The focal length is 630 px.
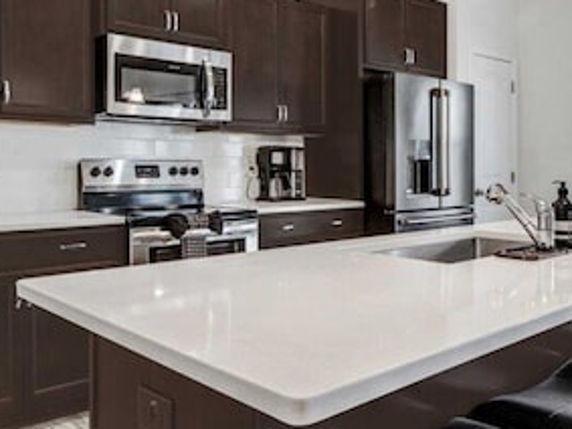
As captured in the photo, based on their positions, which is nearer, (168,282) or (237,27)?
(168,282)

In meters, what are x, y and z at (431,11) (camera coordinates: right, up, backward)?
(1.15, 1.60, -4.80)

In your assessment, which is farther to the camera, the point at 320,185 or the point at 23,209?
the point at 320,185

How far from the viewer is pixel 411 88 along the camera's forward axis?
4.32m

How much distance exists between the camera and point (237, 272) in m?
1.70

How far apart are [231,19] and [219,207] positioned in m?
1.21

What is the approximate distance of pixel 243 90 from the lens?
4086 millimetres

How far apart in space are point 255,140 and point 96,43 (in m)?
1.40

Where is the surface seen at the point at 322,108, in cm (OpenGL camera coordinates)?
(27, 77, -453)

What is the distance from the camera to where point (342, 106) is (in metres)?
4.47

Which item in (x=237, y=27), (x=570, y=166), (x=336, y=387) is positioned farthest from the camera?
(x=570, y=166)

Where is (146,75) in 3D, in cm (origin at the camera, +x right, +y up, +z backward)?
(-74, 76, -349)

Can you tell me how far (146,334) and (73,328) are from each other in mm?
2223

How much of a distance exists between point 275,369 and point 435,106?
388 cm

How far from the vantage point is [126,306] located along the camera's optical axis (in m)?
1.31

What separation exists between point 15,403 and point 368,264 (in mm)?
1973

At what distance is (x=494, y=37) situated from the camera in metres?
5.17

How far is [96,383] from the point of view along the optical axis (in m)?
1.56

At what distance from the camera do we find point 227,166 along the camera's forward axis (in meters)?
4.35

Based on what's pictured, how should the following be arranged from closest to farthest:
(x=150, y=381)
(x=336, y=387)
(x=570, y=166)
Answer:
1. (x=336, y=387)
2. (x=150, y=381)
3. (x=570, y=166)

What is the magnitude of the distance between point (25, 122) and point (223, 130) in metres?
1.22

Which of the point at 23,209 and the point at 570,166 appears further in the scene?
the point at 570,166

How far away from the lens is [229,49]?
4.01 m
